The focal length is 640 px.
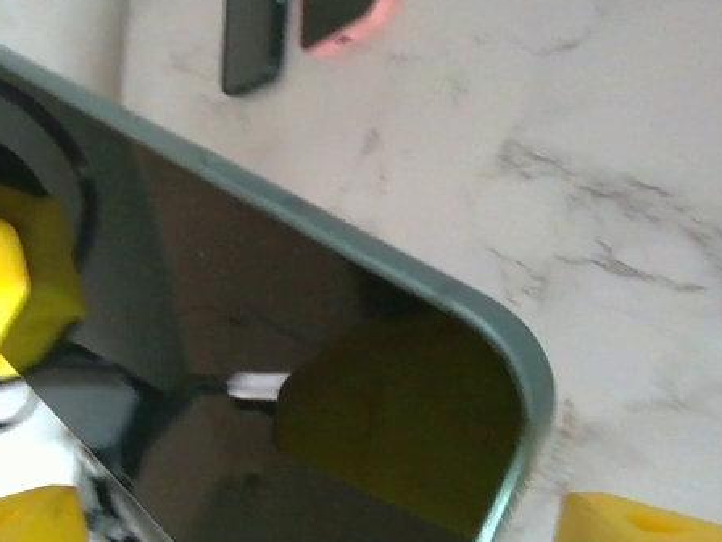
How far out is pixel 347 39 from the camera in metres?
0.312

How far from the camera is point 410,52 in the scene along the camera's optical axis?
0.279m

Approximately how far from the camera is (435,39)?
266 mm

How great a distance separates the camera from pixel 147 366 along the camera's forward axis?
11.1 cm

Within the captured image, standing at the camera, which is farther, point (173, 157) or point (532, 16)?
point (532, 16)

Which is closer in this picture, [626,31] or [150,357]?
[150,357]

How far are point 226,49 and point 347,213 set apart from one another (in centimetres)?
18.0

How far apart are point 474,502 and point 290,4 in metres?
0.353

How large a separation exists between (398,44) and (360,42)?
0.104 ft

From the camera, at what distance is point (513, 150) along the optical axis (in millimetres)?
230

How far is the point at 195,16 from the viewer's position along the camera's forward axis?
1.636 feet

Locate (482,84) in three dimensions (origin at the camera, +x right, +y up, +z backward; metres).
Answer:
(0.046, 0.070, -0.244)

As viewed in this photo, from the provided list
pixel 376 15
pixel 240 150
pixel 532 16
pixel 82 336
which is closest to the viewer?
pixel 82 336

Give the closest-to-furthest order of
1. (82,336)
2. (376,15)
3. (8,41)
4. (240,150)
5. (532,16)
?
(82,336) → (532,16) → (376,15) → (240,150) → (8,41)

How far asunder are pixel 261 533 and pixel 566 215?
5.98 inches

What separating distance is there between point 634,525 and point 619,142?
14.3cm

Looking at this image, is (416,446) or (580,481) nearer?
(416,446)

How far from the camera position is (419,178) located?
270mm

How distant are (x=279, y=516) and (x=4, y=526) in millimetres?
38

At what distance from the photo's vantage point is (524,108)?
0.743ft

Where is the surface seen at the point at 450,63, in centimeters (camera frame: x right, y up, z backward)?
(3.6, 8.3, -25.9)

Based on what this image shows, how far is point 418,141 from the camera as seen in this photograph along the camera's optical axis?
272 mm

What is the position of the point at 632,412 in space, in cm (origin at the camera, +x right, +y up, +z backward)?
(7.9, -4.1, -18.9)
